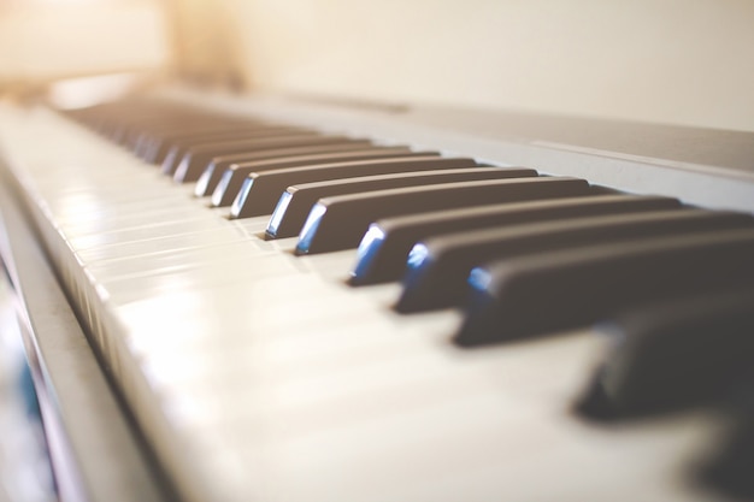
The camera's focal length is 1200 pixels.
distance camera the black key at (x=522, y=241)
Use centimetres. Format: JSON
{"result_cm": 27.6}
